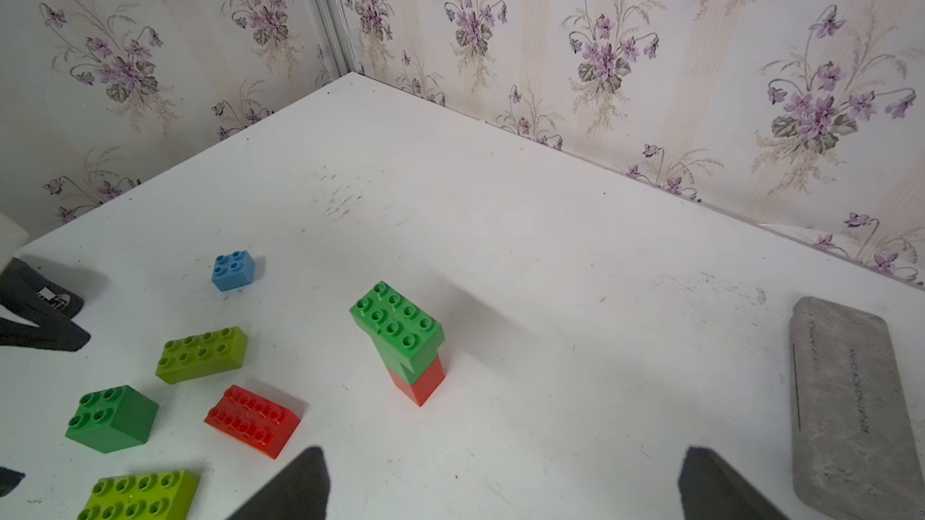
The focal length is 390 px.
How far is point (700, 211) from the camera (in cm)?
47.8
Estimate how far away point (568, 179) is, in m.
0.528
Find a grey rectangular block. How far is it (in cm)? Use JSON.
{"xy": [856, 415], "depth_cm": 28.6}
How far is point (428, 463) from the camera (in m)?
0.308
